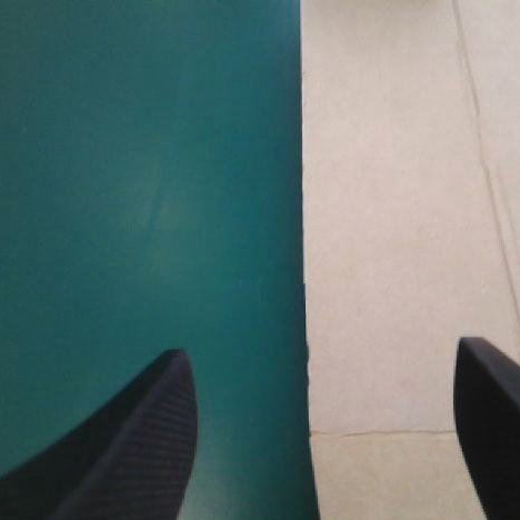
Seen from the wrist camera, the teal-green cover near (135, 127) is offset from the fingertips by 11.0 centimetres left.
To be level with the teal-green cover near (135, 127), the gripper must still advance 23.8 centimetres.
